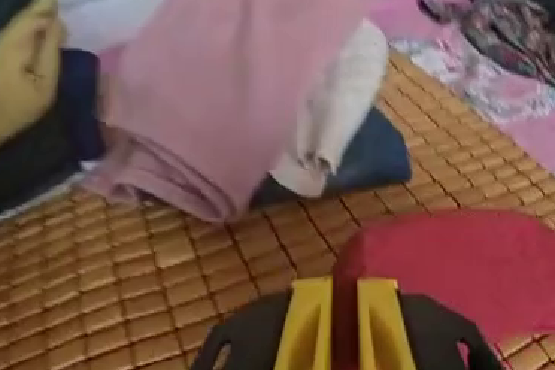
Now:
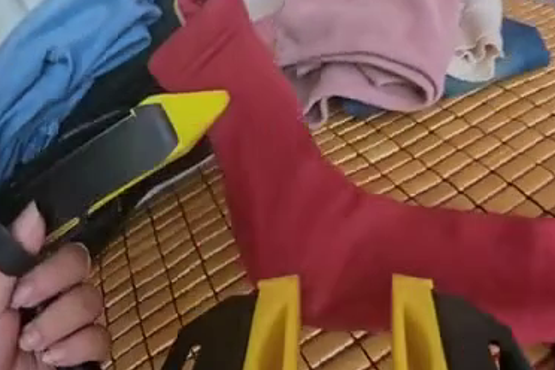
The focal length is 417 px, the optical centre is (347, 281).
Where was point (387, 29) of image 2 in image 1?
[200, 120]
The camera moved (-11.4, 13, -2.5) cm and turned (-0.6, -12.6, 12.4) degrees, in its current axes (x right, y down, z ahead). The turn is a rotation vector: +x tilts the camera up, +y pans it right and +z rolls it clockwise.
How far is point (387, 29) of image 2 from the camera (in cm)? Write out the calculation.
In image 1: (200, 120)
Lens distortion: too large to triangulate
Estimated depth ~ 36.3 cm
